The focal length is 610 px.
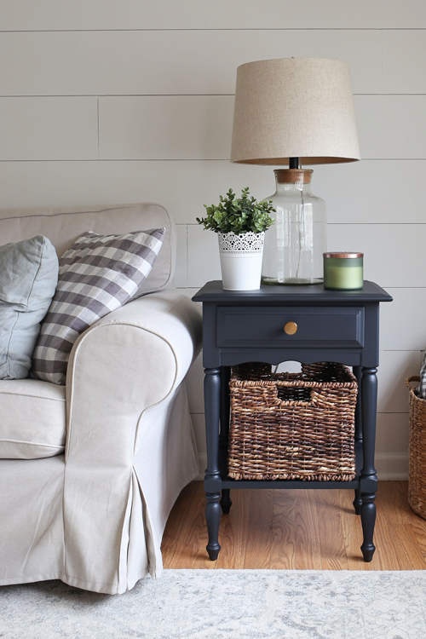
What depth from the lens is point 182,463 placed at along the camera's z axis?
6.45 ft

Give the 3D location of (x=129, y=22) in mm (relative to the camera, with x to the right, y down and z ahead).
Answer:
(-285, -1007, 2057)

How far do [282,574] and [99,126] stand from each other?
60.9 inches

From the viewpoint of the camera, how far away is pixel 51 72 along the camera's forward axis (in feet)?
6.88

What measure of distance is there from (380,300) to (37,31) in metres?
1.51

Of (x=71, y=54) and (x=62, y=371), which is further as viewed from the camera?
(x=71, y=54)

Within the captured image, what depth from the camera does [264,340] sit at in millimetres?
1547

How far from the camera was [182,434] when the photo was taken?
77.6 inches

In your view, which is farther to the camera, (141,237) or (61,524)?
(141,237)

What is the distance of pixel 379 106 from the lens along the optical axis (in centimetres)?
203

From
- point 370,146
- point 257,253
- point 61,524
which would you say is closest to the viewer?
point 61,524

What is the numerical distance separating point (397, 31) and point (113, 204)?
110 cm

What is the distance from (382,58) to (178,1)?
710 millimetres

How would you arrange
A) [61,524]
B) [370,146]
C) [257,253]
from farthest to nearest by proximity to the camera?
[370,146] > [257,253] > [61,524]

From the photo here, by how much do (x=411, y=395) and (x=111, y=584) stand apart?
1081 millimetres

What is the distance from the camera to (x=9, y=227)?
1960 mm

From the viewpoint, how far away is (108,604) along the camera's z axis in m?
1.41

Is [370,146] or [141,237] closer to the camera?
[141,237]

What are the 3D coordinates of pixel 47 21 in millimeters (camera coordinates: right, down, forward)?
(-567, -1019, 2076)

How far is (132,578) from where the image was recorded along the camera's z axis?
138 cm

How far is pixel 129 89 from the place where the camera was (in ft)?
6.85

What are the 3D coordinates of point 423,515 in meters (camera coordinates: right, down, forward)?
(0.64, 0.60, 1.86)

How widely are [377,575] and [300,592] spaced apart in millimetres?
217
